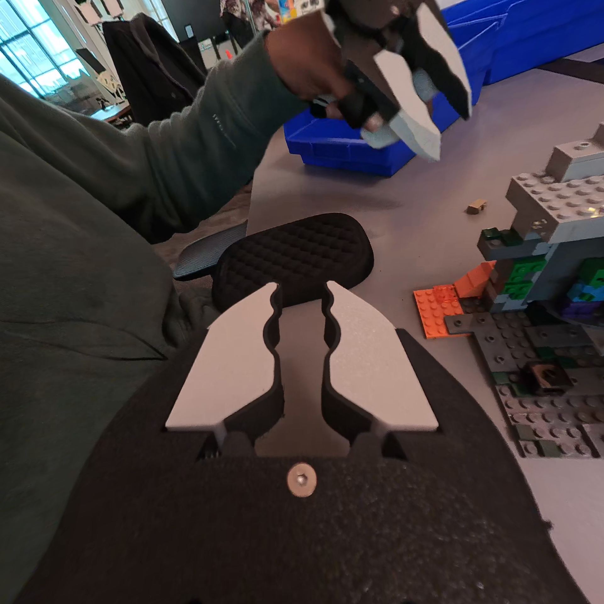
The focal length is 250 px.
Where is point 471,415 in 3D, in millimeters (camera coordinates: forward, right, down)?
(65, 44, 29)

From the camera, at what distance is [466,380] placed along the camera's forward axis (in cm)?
17.6

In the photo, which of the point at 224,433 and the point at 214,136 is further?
the point at 214,136

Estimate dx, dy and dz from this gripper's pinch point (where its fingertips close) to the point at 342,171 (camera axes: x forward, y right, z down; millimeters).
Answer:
(273, 66, -206)

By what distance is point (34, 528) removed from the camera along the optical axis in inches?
5.03

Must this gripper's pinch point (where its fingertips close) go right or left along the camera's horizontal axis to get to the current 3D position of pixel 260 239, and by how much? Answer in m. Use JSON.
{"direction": "left", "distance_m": 0.052}

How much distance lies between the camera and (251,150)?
30.2 centimetres

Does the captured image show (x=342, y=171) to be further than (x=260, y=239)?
Yes

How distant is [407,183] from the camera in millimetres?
345

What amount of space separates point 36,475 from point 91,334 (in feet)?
0.268

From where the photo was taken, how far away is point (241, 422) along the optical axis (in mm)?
66

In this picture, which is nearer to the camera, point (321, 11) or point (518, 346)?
point (518, 346)

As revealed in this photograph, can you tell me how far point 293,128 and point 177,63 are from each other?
1270 mm

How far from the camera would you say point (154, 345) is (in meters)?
0.210

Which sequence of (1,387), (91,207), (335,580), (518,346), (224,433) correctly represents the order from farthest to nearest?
(91,207), (518,346), (1,387), (224,433), (335,580)

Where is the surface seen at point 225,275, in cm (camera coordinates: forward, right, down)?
(29.1, -8.8, -3.0)

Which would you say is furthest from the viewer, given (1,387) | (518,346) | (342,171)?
(342,171)

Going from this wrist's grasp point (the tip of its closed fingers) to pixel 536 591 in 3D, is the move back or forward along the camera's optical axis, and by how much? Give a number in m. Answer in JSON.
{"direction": "back", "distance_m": 0.107}

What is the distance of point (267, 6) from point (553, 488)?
349.6 centimetres

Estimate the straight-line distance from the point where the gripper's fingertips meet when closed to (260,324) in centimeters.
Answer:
5.4

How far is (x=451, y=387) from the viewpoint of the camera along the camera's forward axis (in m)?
0.072

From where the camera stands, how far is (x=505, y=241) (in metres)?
0.150

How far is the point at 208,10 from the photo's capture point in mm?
4490

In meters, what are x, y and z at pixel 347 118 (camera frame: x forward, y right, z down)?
(0.219, 0.039, -0.159)

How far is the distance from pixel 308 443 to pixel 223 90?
1.107 ft

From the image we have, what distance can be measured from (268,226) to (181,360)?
0.319m

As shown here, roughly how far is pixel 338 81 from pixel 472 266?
0.649 ft
